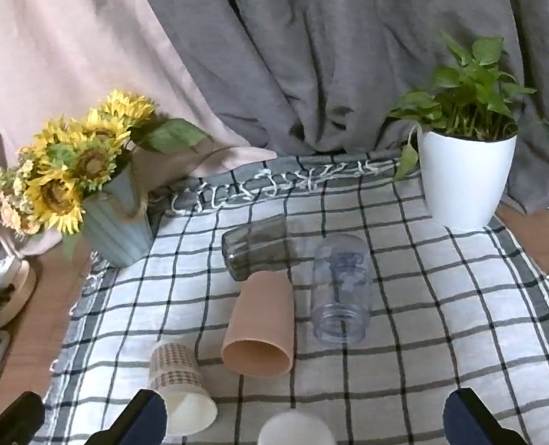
Prompt: Along the viewing direction, how far away is the tan cup seen at column 260, row 328? Give it in cm. A rough figure will do. Just the number.
Response: 35

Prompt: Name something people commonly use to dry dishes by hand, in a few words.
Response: A tea towel

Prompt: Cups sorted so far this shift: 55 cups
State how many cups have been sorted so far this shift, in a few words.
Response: 55 cups

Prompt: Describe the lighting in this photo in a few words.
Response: Soft, fairly even indoor light

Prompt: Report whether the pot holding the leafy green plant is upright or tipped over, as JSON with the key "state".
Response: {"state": "upright"}

Prompt: How far is the white potted plant seen at column 466, row 162 located from the plaid paper cup seen at column 180, row 387? Give it in cm. A rough figure will do. Just the number.
Response: 42

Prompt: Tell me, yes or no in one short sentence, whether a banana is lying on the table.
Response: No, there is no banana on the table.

Prompt: Assess if pixel column 137, row 133 is at a larger distance from the camera than the white potted plant seen at column 466, row 162. Reply YES or NO.
Response: YES

